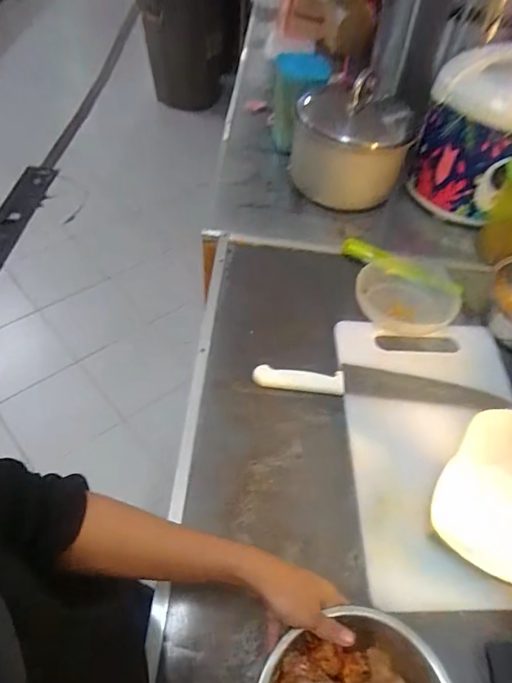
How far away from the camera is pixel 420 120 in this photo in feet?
2.65

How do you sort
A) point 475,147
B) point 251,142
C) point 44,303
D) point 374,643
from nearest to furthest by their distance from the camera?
point 374,643, point 475,147, point 251,142, point 44,303

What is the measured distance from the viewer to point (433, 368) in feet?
2.08

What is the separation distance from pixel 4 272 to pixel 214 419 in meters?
1.87

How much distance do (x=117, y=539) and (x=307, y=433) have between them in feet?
0.94

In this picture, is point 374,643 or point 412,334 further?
point 412,334

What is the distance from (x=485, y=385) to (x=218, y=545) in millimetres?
492

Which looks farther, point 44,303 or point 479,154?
point 44,303

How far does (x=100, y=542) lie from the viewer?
329 mm

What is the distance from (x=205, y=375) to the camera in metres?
0.61

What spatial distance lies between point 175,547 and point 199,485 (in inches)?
7.06

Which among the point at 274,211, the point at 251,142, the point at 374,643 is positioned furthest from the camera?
the point at 251,142

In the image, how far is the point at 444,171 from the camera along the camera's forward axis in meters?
0.80

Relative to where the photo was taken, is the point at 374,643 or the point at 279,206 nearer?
the point at 374,643

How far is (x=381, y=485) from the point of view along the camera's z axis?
0.51 m

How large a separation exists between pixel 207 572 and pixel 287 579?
0.217 ft

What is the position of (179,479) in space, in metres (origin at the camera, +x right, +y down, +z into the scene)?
(-0.093, 0.171, 0.514)

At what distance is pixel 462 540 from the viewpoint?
1.378 feet

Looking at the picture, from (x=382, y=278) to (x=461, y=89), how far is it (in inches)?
12.97

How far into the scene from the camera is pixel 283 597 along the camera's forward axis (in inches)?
12.85

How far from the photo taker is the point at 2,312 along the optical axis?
6.030 feet

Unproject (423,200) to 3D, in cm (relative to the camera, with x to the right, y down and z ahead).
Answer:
(32.8, -26.9, 86.5)

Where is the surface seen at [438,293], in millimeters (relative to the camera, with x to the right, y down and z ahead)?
(302, -76, 714)
